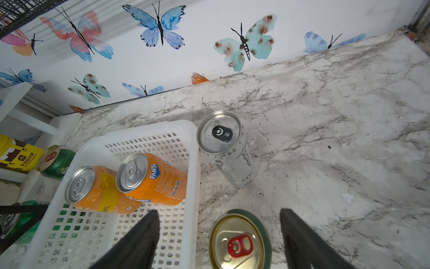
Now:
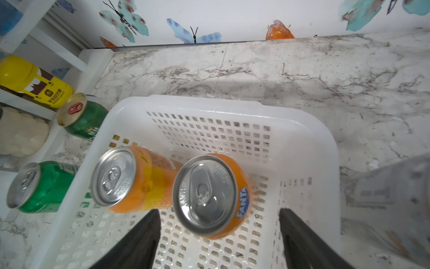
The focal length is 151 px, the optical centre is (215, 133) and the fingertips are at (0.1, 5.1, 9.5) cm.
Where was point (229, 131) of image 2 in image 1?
[158, 143]
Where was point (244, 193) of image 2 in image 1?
[155, 166]
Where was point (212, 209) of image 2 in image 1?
[136, 178]
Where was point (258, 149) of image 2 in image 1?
[180, 150]
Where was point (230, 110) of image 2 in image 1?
[151, 129]
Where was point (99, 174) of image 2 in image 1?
[71, 185]
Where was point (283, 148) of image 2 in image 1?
[190, 143]
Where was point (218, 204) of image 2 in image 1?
[139, 174]
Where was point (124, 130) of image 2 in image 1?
[90, 161]
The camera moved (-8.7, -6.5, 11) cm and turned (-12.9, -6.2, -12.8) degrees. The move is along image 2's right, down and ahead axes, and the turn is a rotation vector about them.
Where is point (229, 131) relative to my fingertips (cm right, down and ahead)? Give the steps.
In image 1: (158, 143)
Lens distortion: small
With the camera's turn undone = (158, 143) rotated by (12.9, 6.2, 12.8) degrees = (178, 98)
Disparity in x = 178 − 229 = -51 px
Pixels from centre = 178 − 215 = -37 px
Depth = (focal length × move right − pixels from centre × move ahead) / disparity = (151 × (-8.7) − (-37) × 11) / (-51) = (-1313.7 − (-407)) / (-51) = -906.7 / (-51) = 17.8 cm
Right of the camera = (x − centre x) × depth / focal length = (229 − 215) × 17.8 / 151 = 1.7 cm
Down from the camera = (y − centre y) × depth / focal length = (131 − 133) × 17.8 / 151 = -0.2 cm
Offset = (right, down, depth) − fingertips = (1.7, -0.2, 17.8) − (0.1, 5.1, 9.5) = (1.6, -5.3, 8.3) cm
Between the fingers? no
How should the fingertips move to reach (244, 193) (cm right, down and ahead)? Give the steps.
In image 1: (155, 166)
Lens distortion: small
With the camera's turn undone = (155, 166) rotated by (12.9, 6.2, 12.8) degrees = (172, 120)
Disparity in y = 120 − 193 = -73 px
Pixels from centre = 120 − 133 = -13 px
Depth = (focal length × move down − pixels from centre × move ahead) / disparity = (151 × (-6.5) − (-13) × 11) / (-73) = (-981.5 − (-143)) / (-73) = -838.5 / (-73) = 11.5 cm
Right of the camera ≈ 2.2 cm
Down from the camera ≈ 4.2 cm
Offset = (right, down, depth) − fingertips = (2.2, 4.2, 11.5) − (0.1, 5.1, 9.5) = (2.1, -0.9, 2.0) cm
Between the fingers? no
